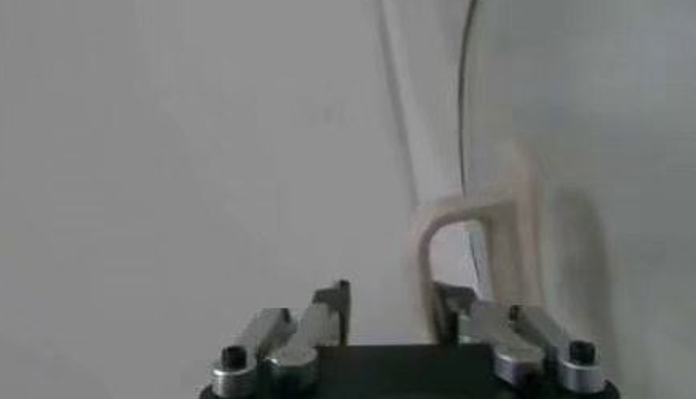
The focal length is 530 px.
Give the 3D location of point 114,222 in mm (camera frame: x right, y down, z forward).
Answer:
(-222, 22, 506)

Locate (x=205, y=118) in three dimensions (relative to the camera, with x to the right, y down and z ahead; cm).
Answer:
(-13.5, -7.7, 49.8)

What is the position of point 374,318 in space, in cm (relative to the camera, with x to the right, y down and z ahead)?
(2.8, 12.3, 55.1)

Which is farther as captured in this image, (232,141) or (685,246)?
(232,141)

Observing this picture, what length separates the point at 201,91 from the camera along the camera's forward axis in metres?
0.493

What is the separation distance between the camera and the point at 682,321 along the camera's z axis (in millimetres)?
164

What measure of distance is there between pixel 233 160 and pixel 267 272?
11.6cm

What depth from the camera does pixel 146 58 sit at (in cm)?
48.3

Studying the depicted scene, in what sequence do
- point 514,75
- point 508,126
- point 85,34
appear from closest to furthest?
point 514,75 → point 508,126 → point 85,34

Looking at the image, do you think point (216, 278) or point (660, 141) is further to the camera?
point (216, 278)

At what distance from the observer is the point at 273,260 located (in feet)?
1.736

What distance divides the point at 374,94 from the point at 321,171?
0.091 metres

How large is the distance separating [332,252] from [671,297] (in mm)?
388

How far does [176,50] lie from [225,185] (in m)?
0.134

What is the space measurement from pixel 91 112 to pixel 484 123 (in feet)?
1.223

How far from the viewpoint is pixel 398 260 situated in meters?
0.543

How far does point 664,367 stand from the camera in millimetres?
179

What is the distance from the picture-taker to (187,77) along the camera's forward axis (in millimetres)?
490

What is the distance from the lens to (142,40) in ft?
1.575

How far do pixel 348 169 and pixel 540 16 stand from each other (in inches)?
13.06

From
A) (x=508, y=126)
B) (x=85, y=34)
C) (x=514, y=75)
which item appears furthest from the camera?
(x=85, y=34)

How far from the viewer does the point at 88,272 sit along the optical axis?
0.512 meters

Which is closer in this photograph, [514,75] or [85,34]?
[514,75]
